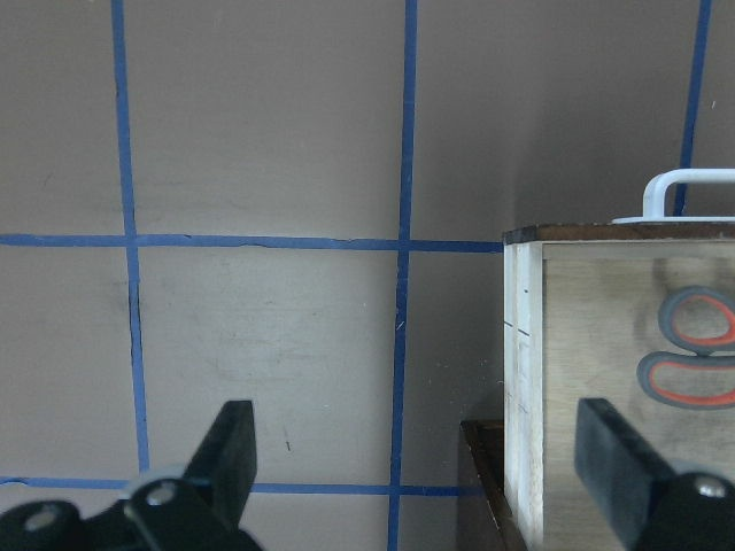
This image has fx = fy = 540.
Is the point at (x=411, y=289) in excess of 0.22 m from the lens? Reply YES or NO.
YES
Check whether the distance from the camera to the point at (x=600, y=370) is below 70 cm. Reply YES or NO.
YES
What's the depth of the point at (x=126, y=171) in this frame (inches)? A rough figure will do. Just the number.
18
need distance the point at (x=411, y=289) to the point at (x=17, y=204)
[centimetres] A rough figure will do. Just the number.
35
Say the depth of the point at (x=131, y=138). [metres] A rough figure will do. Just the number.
0.46
